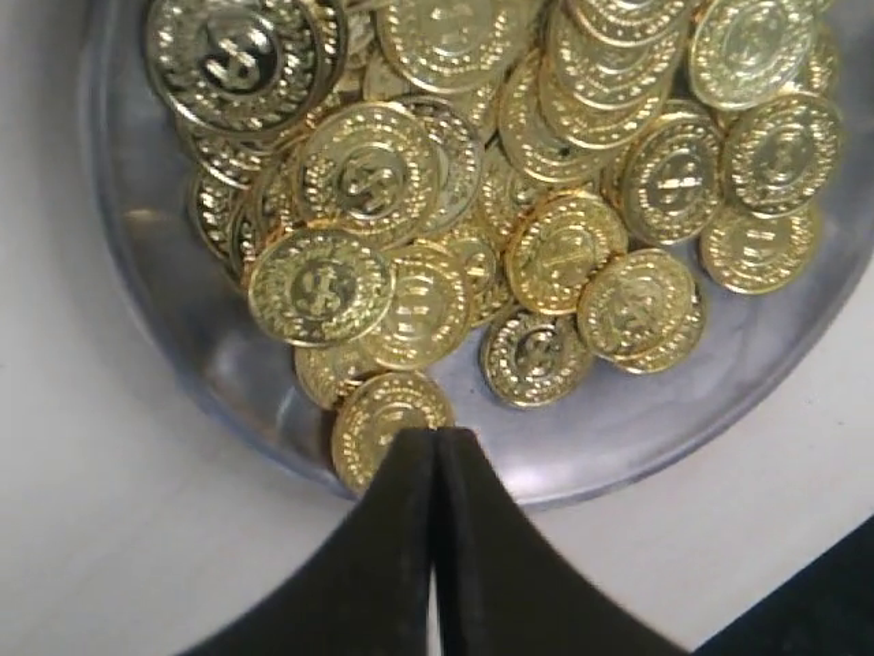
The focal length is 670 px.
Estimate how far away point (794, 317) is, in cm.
19.9
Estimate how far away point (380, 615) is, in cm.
6.4
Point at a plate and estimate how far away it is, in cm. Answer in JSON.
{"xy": [642, 428], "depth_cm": 20.5}
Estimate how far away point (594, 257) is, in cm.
18.2
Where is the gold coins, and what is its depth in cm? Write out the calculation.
Pixel: (567, 249)
Edges: (519, 302), (603, 201)
Apparent size = √((603 − 519)² + (302 − 201)²) = 131 px
Physical size ≈ 3.4 cm
Depth = focal length × physical size ÷ apparent size = 670 × 3.4 ÷ 131 = 17.4 cm
